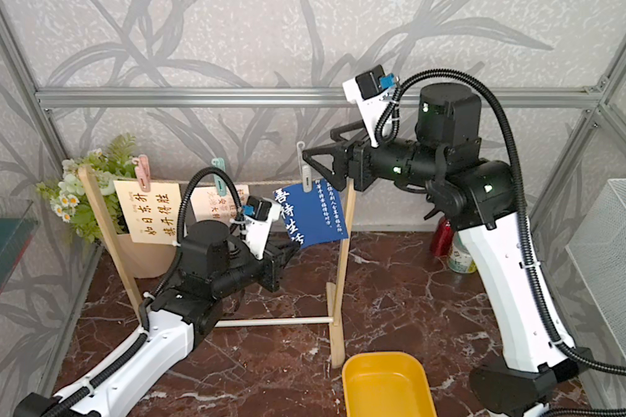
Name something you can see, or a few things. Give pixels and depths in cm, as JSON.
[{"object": "yellow plastic tray", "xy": [391, 386], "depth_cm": 94.5}]
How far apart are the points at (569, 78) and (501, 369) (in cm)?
71.9
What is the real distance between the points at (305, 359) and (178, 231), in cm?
48.3
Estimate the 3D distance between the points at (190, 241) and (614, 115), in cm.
90.6
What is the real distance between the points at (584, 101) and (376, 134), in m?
0.664
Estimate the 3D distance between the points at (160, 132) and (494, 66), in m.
0.734
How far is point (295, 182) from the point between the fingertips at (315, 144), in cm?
6.5
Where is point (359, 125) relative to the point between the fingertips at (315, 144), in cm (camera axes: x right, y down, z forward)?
6.4, -2.3, -1.3
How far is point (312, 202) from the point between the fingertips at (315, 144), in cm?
9.8
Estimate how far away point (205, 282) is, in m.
0.630
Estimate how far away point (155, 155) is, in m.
1.090
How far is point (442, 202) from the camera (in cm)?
52.4
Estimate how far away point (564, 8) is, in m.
0.852
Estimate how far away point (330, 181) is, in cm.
62.5
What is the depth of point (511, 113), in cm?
101.9
